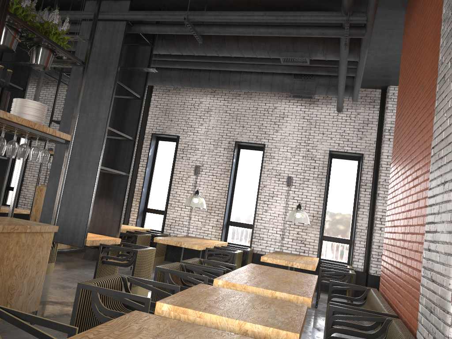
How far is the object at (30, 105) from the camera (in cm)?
414.0
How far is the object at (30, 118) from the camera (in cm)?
412.1
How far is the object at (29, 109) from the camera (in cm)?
413.6
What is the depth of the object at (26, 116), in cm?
412.3
